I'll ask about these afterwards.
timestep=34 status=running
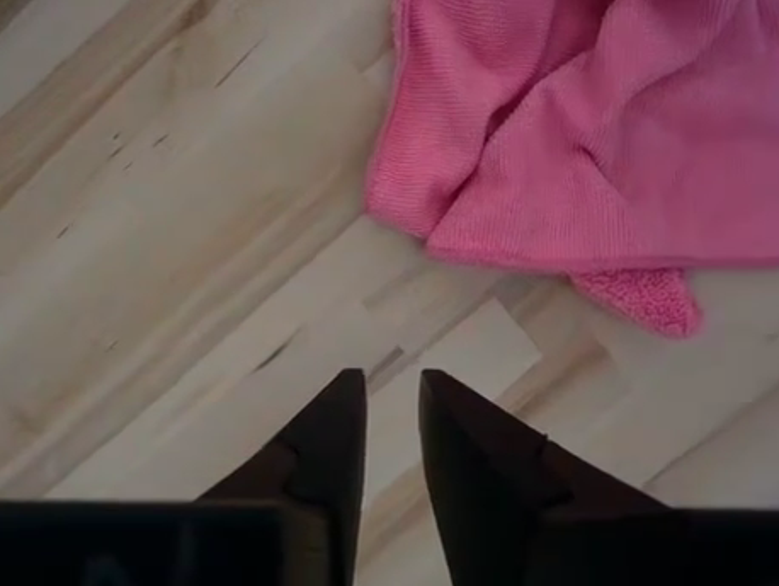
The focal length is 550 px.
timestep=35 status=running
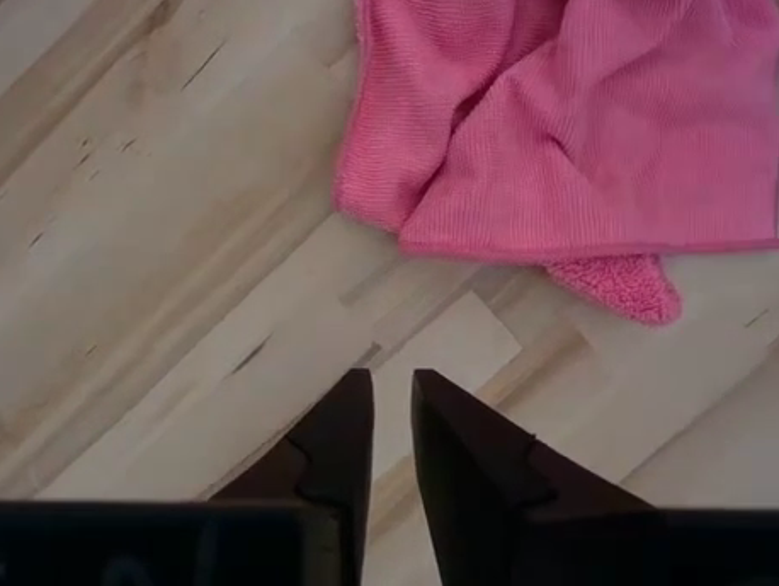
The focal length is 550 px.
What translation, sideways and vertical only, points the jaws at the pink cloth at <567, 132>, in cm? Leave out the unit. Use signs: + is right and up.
(8.0, 4.5)
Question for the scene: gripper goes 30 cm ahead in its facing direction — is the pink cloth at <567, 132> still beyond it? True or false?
false
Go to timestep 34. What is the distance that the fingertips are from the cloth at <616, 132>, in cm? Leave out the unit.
18.3
